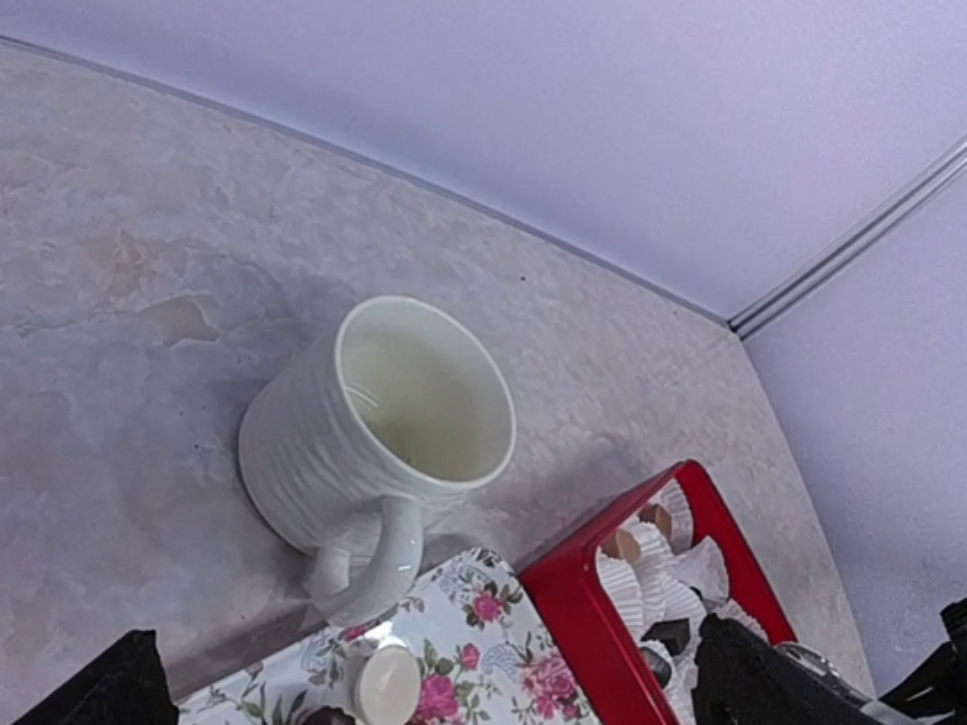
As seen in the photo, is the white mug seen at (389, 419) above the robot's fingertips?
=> Yes.
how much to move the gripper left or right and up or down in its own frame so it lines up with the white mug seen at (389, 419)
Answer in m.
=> The gripper should go 0.017m to the left and 0.076m down.
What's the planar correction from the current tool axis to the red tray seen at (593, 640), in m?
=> Aligning the claw with the red tray seen at (593, 640) in gripper coordinates takes 0.085m to the right and 0.167m down.
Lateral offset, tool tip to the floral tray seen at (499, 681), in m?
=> Something like 0.037m to the right.
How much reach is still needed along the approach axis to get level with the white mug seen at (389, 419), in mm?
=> 201mm from the fingertips.
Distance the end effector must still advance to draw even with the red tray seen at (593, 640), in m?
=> The red tray seen at (593, 640) is 0.133m ahead.
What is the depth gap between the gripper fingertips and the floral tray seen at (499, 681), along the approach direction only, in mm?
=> Approx. 123mm.
